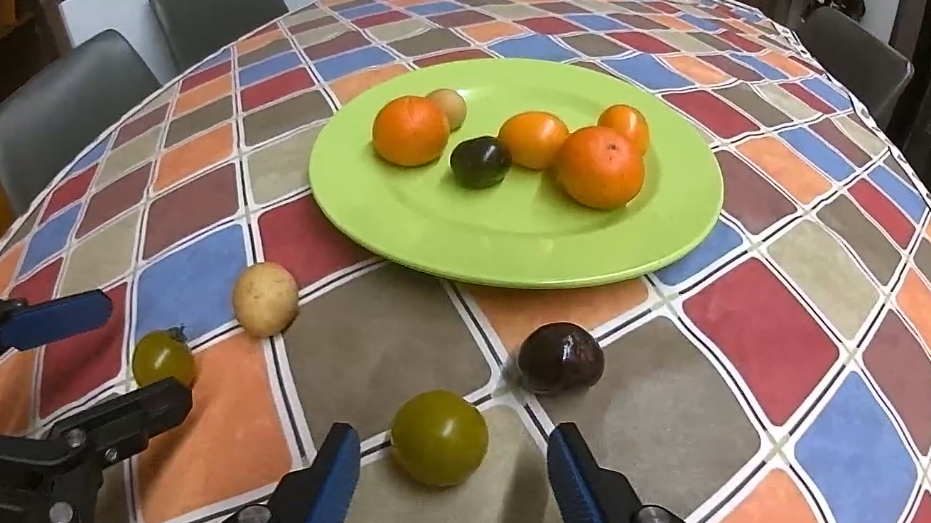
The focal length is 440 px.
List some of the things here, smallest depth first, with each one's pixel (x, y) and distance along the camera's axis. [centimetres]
1. green tomato: [440, 438], 11.7 cm
2. dark purple fruit: [557, 357], 13.4 cm
3. small beige potato: [265, 295], 15.4 cm
4. orange tangerine: [599, 167], 17.5 cm
5. green oval plate: [522, 231], 18.9 cm
6. dark purple fruit: [479, 162], 19.5 cm
7. orange tangerine: [408, 131], 20.3 cm
8. small beige potato: [450, 101], 22.9 cm

